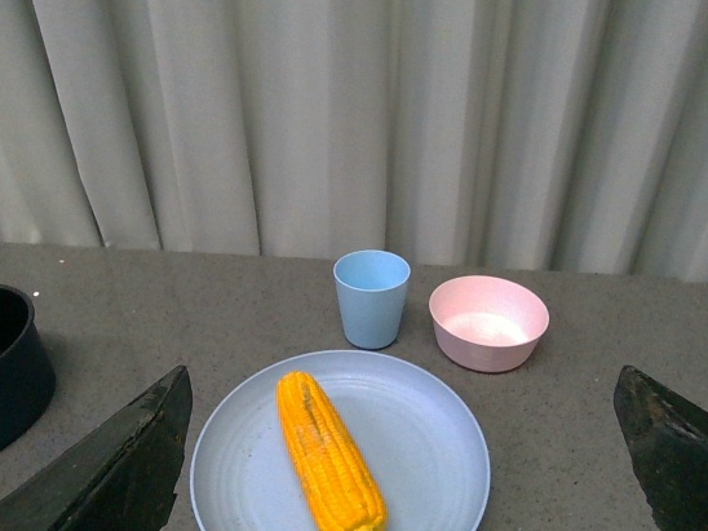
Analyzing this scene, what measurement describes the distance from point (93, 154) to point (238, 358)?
32.4 centimetres

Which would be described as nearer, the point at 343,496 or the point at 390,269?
the point at 343,496

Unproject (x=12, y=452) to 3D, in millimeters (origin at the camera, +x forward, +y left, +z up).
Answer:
(431, 290, -159)

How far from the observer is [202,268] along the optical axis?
678mm

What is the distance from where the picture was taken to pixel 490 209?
68.3 centimetres

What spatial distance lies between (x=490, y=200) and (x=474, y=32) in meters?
0.22

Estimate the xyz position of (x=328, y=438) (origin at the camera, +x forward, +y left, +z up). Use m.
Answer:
(0.372, 0.018, -0.125)

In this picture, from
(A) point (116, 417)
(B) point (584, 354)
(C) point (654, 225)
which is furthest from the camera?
(C) point (654, 225)

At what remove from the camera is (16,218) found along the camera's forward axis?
731 mm

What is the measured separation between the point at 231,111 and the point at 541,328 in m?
0.42

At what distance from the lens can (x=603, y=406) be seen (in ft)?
1.54

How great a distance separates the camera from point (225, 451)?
0.41m

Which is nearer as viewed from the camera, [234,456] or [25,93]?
[234,456]

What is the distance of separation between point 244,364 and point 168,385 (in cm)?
44.4

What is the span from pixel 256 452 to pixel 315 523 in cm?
7.9

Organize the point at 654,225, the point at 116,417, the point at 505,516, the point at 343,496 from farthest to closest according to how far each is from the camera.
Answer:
the point at 654,225
the point at 505,516
the point at 343,496
the point at 116,417

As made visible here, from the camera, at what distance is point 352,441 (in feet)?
1.25

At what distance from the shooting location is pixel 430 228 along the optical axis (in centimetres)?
67.1

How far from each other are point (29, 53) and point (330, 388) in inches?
20.32

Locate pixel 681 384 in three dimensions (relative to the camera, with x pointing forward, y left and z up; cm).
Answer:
(49.3, -31.5, -11.4)

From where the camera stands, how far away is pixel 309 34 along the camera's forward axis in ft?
1.79

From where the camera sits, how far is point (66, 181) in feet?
2.21

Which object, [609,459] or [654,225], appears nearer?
[609,459]
